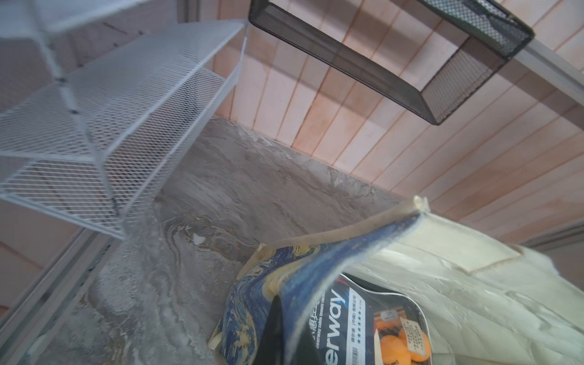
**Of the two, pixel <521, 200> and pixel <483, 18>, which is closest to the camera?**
Pixel <483, 18>.

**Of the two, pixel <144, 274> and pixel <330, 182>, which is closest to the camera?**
Pixel <144, 274>.

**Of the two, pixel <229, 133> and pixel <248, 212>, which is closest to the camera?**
Pixel <248, 212>.

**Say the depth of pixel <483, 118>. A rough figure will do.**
Around 46 centimetres.

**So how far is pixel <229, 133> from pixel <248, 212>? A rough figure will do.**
Around 20 centimetres.

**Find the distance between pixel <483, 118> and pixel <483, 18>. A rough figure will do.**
Around 30 centimetres.

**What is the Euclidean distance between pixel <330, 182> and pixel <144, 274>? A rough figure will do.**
Around 42 centimetres.

